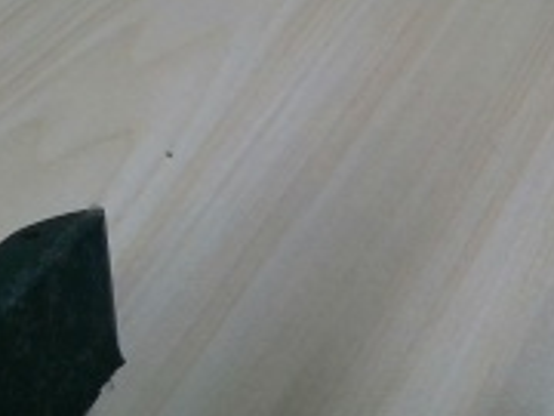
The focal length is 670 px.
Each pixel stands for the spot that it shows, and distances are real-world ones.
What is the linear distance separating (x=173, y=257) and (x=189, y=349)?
22 mm

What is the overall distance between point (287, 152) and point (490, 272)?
56 millimetres

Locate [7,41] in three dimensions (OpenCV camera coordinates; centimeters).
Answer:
(-7.2, -4.5, 18.6)

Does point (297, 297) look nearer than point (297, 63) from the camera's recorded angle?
Yes

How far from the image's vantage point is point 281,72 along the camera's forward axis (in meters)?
0.18

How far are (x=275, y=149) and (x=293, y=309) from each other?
42 mm

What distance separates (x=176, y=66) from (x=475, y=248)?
0.09 m

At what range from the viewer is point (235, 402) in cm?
13.4

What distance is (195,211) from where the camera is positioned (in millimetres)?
157

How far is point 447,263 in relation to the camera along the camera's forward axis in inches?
5.77

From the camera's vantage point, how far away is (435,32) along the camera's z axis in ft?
0.60

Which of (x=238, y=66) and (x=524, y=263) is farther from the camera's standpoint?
(x=238, y=66)

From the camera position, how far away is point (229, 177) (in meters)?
0.16

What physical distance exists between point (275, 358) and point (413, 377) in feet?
0.09

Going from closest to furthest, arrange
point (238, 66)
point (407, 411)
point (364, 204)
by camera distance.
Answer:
point (407, 411) < point (364, 204) < point (238, 66)

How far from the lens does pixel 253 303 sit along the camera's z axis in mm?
144

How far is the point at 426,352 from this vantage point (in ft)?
0.45

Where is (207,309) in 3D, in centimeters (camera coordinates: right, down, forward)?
(-1.4, 2.1, 14.4)

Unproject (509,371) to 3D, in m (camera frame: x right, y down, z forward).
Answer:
(0.048, 0.034, 0.134)

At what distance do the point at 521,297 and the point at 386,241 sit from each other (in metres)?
0.03

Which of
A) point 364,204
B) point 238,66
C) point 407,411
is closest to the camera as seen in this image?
point 407,411

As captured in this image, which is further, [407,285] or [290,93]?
[290,93]

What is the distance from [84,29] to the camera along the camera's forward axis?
7.38 inches
